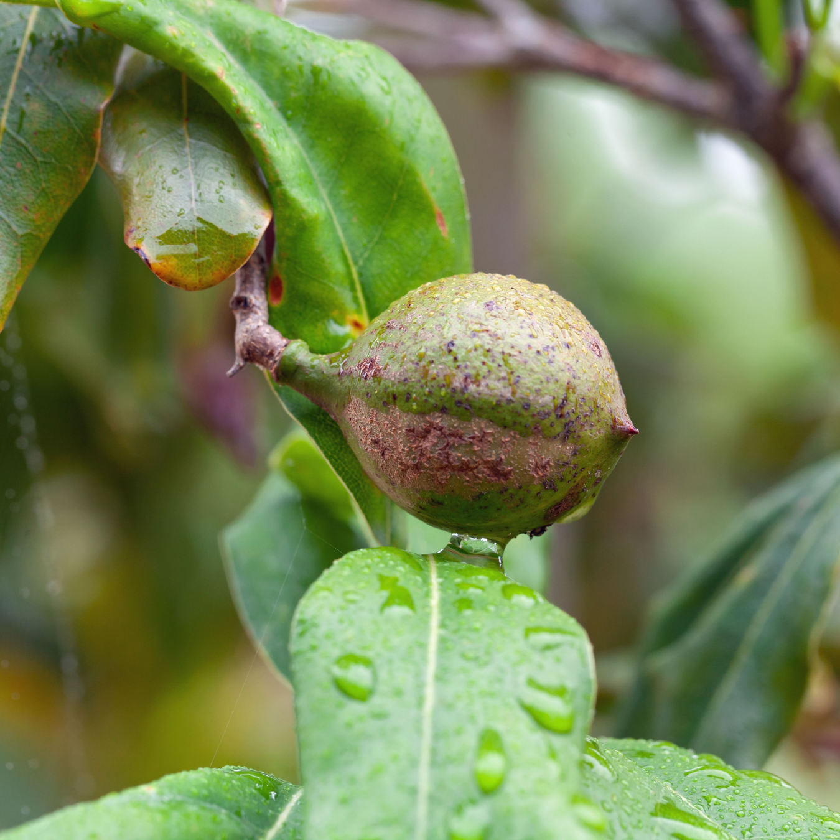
<question>The green fruit husk: more than 0.34 m from the lens or not?
[A] Yes
[B] No</question>
<answer>B</answer>
<question>The leaf with water droplet at (185, 172): more than 0.2 m from the lens or not?
[A] Yes
[B] No</question>
<answer>B</answer>
<question>Pixel (27, 38): more than 0.31 m from the lens or not?
[A] Yes
[B] No</question>
<answer>B</answer>
